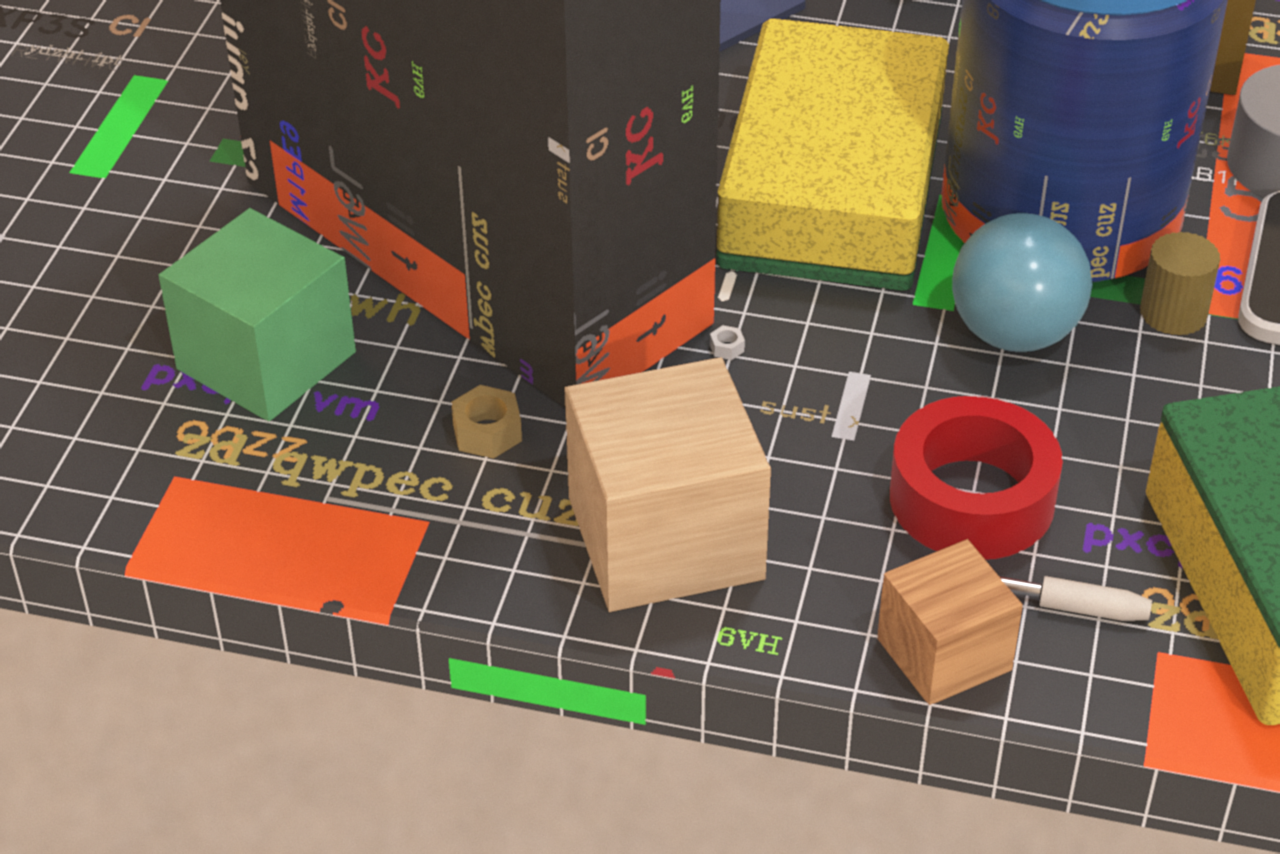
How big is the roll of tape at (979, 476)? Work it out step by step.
True size: about 4.7 cm
Edge pixels: (893, 462), (1057, 490)
Apparent size = sqrt((1057 - 893)^2 + (490 - 462)^2) = 166 px
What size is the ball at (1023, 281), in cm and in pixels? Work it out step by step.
True size: about 4.1 cm
Edge pixels: (960, 313), (1083, 252)
Apparent size = sqrt((1083 - 960)^2 + (313 - 252)^2) = 137 px
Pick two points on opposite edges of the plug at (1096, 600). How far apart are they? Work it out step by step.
True size: about 4.1 cm
Edge pixels: (1005, 584), (1150, 610)
Apparent size = sqrt((1150 - 1005)^2 + (610 - 584)^2) = 147 px
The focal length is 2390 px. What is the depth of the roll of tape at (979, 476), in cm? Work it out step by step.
Distance from the camera = focal length * true size / apparent size = 2390 * 4.7 / 166 = 67.7 cm
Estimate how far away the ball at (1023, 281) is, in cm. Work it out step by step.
Distance from the camera = focal length * true size / apparent size = 2390 * 4.1 / 137 = 71.5 cm
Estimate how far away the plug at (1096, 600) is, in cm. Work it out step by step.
Distance from the camera = focal length * true size / apparent size = 2390 * 4.1 / 147 = 66.7 cm
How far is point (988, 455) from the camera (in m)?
0.716
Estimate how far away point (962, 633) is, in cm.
63.7
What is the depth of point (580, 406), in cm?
67.0
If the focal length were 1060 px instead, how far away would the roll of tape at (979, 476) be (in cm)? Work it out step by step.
Distance from the camera = focal length * true size / apparent size = 1060 * 4.7 / 166 = 30.0 cm
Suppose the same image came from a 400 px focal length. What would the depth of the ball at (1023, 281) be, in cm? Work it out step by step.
Distance from the camera = focal length * true size / apparent size = 400 * 4.1 / 137 = 12.0 cm
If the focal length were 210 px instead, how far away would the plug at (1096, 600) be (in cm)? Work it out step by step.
Distance from the camera = focal length * true size / apparent size = 210 * 4.1 / 147 = 5.9 cm
